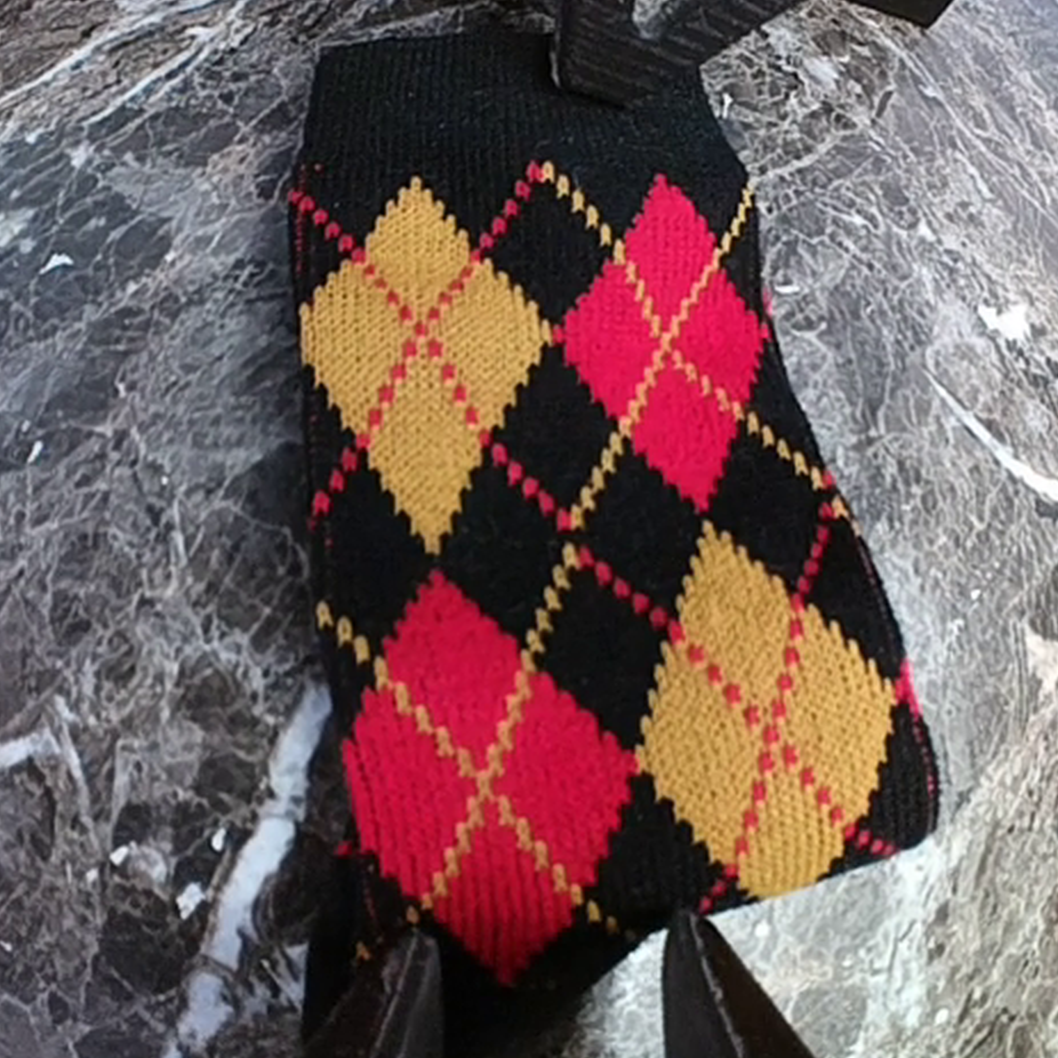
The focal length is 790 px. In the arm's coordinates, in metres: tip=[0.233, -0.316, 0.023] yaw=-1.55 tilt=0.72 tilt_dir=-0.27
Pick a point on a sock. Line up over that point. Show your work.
Sock: pixel (622, 682)
Spot straight below the gripper: (541, 946)
Error right in the picture ~ 0.012 m
Error up in the picture ~ 0.037 m
Picture right, in the arm's axes = (cos(yaw), sin(yaw)) = (cos(-1.55), sin(-1.55)) = (0.021, -1.000)
Picture up, in the arm's axes = (-sin(yaw), cos(yaw)) = (1.000, 0.021)
Move = error right * picture right + error up * picture up = 0.012 * (0.021, -1.000) + 0.037 * (1.000, 0.021) = (0.037, -0.011) m
New position = tip + move = (0.233, -0.316) + (0.037, -0.011) = (0.270, -0.327) m
Length of the move = sqrt(0.037**2 + (-0.011)**2) = 0.039 m
Lined up to begin with (within 0.02 m)? 0.039 >= 0.02, so no
